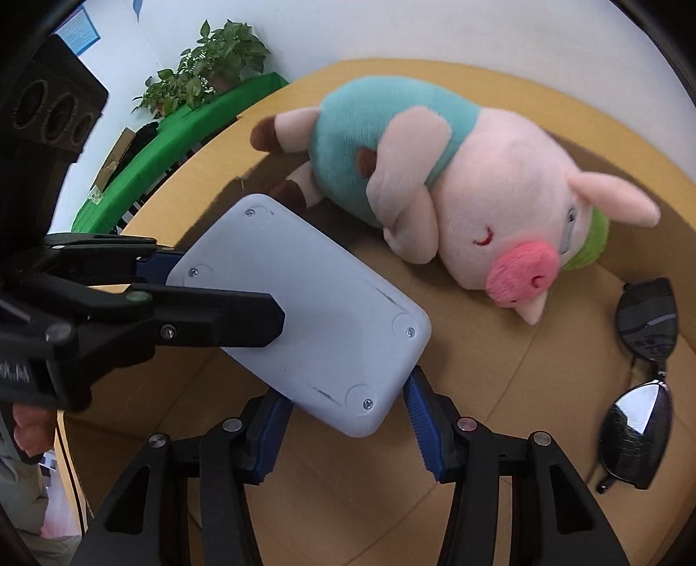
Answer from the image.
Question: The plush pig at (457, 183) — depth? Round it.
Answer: From where the picture was taken, the plush pig at (457, 183) is about 9 centimeters away.

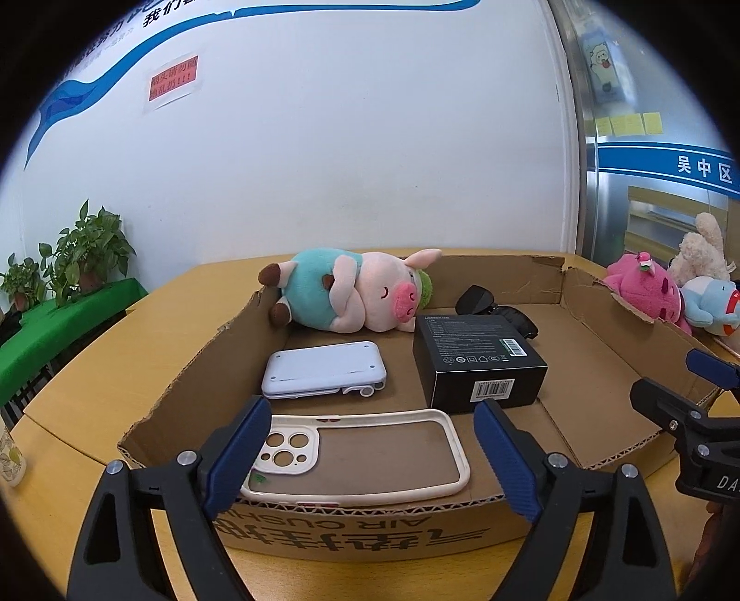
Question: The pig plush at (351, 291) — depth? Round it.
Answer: From where the picture was taken, the pig plush at (351, 291) is about 30 centimeters away.

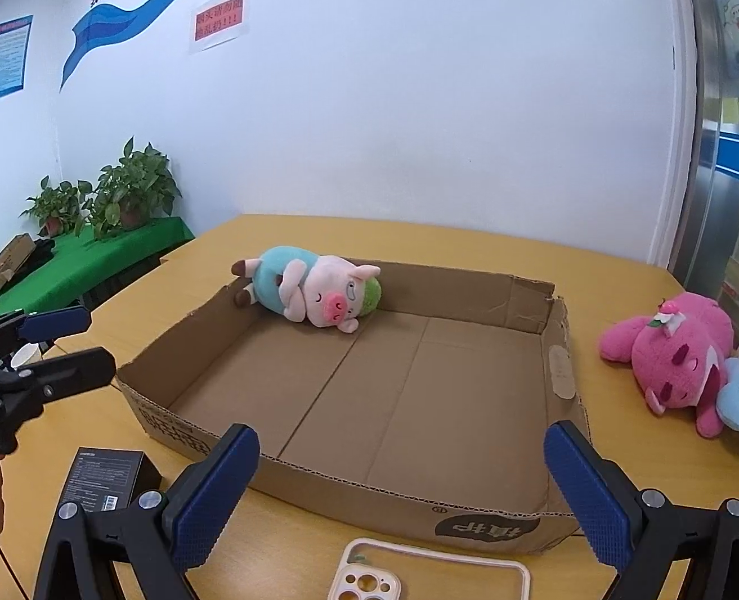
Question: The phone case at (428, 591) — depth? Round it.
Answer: From where the picture was taken, the phone case at (428, 591) is about 19 centimeters away.

